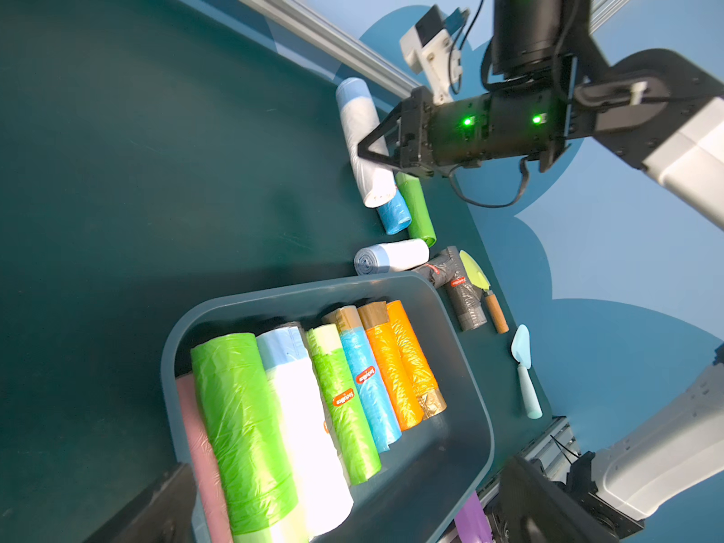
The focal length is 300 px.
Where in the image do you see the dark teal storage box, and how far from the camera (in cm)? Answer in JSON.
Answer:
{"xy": [457, 451], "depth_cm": 38.7}

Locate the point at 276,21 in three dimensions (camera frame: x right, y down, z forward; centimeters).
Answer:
(-13.5, -36.0, 49.2)

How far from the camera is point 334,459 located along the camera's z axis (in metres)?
0.23

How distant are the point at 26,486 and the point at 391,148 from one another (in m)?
0.51

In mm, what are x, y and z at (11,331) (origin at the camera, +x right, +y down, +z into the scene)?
(-244, 38, 195)

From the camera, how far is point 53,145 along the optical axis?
0.847 ft

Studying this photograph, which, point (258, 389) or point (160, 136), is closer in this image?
point (258, 389)

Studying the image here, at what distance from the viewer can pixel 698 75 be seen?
221 mm

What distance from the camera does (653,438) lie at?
33.8 centimetres

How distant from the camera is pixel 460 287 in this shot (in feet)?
1.87

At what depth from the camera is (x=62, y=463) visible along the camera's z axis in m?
0.18

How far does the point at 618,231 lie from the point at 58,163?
0.86 metres

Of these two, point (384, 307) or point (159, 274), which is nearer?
point (159, 274)

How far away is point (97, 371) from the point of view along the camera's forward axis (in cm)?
21.6

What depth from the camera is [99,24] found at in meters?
0.33

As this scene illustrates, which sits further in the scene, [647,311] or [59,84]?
[647,311]

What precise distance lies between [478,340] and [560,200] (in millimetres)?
356

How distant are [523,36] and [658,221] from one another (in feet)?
1.86
